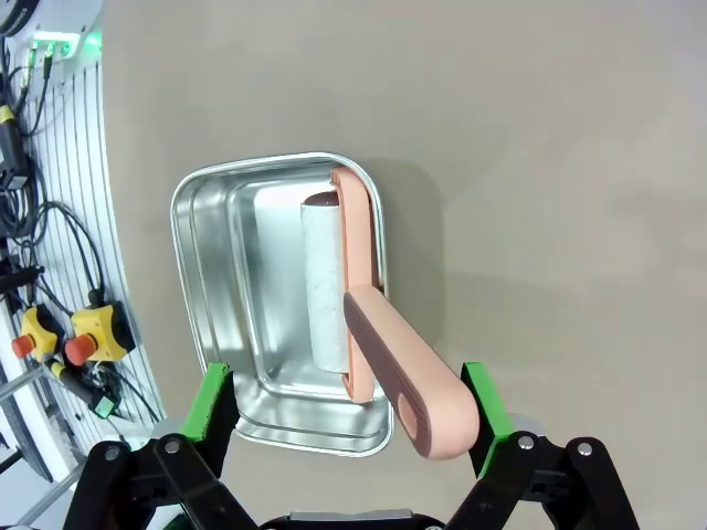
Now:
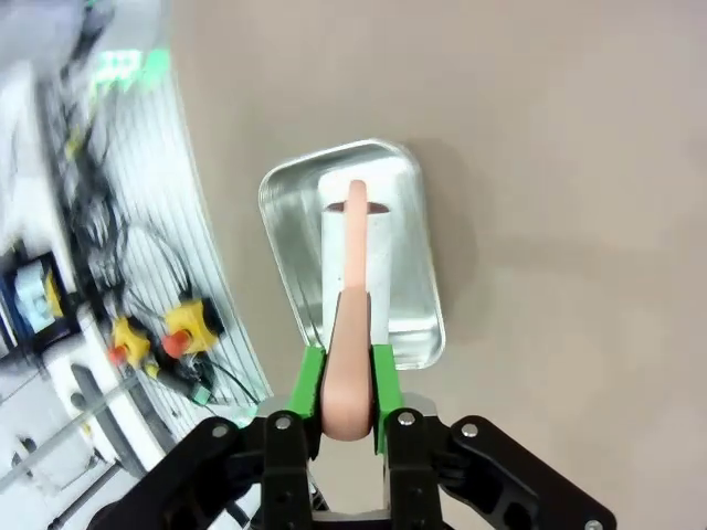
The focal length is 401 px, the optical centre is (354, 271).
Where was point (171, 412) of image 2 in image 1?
[75, 413]
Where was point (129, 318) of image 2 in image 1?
[39, 306]
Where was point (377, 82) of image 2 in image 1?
[349, 81]
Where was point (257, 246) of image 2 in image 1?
[167, 264]
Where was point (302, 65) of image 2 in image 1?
[258, 45]
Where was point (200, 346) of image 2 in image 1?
[105, 354]
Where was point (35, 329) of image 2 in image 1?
out of view
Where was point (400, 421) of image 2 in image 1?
on the gripper
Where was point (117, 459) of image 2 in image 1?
[19, 448]
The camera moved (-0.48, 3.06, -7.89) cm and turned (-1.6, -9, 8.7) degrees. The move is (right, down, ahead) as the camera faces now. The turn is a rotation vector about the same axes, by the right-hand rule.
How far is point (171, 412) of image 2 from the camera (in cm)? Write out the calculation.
Match in image 1: (75, 413)
Lens distortion: too large to triangulate
Depth by eye ~ 85.2 cm
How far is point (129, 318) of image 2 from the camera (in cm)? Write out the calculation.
Match in image 1: (39, 306)
Lens distortion: too large to triangulate
Depth by eye ~ 75.7 cm
